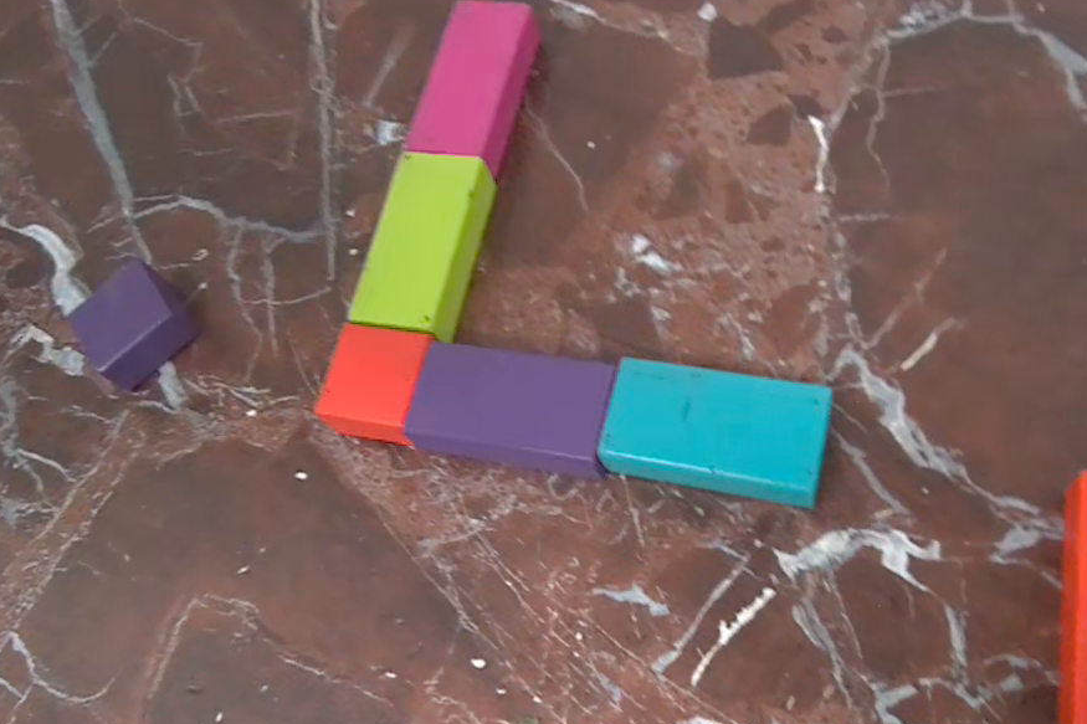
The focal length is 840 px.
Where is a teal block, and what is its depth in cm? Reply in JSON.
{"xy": [718, 431], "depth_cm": 22.8}
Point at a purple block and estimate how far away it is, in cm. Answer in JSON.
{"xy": [503, 405], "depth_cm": 24.3}
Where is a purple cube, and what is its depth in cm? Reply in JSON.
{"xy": [131, 322], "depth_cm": 27.9}
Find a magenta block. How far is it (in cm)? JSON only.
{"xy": [470, 99], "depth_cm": 28.1}
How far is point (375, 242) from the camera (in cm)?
27.0
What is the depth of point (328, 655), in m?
0.245
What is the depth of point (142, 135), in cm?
32.8
